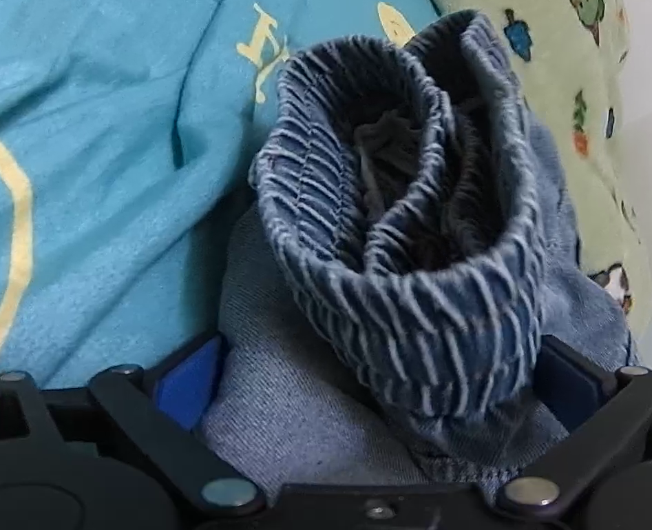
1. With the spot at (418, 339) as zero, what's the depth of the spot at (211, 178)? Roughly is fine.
56 mm
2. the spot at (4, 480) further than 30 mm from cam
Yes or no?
Yes
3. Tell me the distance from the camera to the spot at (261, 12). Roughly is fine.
221 mm
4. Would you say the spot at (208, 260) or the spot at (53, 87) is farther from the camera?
The spot at (208, 260)
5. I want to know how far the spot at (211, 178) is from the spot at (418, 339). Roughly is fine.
92 mm
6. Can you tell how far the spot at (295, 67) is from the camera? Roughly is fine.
153 mm
